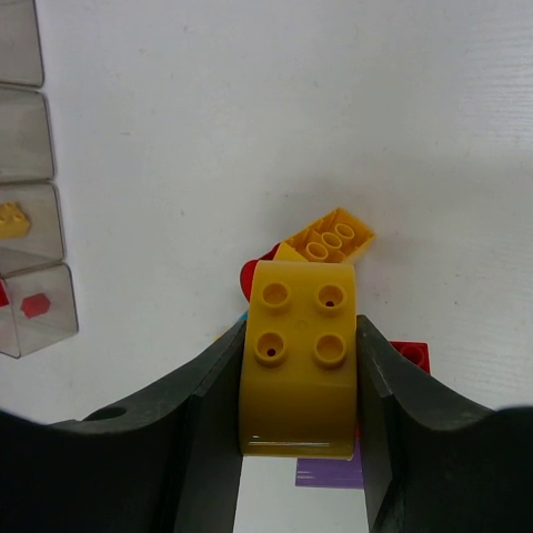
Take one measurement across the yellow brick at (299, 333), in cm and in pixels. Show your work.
Real span ~ 5.7 cm
Opposite edges: (296, 456), (301, 262)
Apparent span = sqrt((301 - 296)**2 + (456 - 262)**2) = 194 px
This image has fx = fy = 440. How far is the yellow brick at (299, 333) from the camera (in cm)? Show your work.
Distance from the camera = focal length * real span / apparent span = 440 * 5.7 / 194 = 12.9 cm
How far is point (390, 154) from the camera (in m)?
0.265
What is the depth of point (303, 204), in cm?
29.8
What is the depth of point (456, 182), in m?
0.253
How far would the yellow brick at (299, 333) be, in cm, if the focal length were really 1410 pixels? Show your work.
Distance from the camera = focal length * real span / apparent span = 1410 * 5.7 / 194 = 41.4 cm
